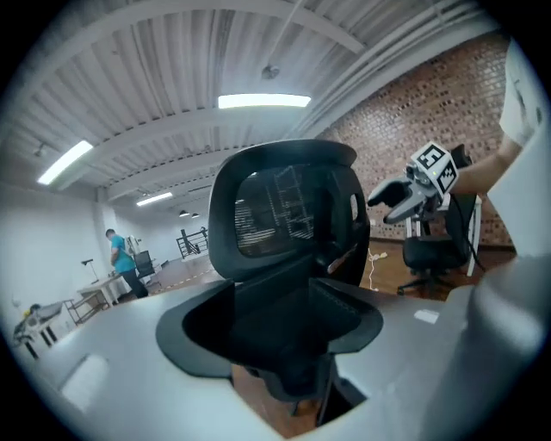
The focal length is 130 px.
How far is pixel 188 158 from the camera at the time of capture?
2922 mm

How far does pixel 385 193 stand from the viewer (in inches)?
9.90

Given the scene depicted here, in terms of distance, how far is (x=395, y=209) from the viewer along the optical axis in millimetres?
200

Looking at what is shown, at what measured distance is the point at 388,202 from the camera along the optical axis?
0.26 m

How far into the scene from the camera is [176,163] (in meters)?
2.79

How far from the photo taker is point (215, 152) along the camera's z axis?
3.21m

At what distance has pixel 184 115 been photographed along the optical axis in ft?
5.01

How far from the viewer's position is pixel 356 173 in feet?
6.91

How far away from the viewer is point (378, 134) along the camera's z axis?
1496 millimetres
